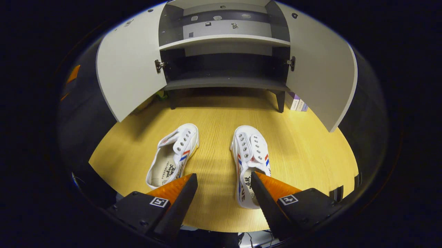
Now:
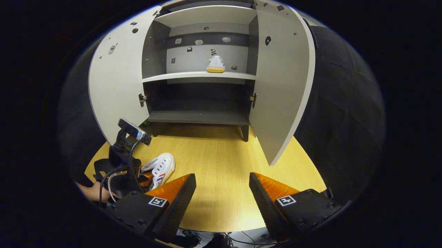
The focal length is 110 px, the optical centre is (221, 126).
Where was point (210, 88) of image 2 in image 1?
[234, 58]
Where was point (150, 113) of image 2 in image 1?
[167, 82]
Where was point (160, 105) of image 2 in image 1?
[178, 77]
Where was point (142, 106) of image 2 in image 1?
[158, 72]
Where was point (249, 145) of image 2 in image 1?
[285, 117]
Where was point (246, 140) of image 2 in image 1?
[280, 110]
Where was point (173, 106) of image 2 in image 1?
[194, 75]
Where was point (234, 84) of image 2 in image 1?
[260, 55]
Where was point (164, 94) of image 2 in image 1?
[183, 65]
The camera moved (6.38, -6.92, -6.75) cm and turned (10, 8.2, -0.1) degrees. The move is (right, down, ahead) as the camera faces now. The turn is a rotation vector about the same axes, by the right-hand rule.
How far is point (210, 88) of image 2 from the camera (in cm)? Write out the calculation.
Same point in image 1: (234, 58)
Lens distortion: too large to triangulate
Estimated depth: about 62.3 cm
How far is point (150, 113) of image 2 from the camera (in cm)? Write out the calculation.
Same point in image 1: (167, 82)
Lens distortion: too large to triangulate
Estimated depth: about 44.3 cm
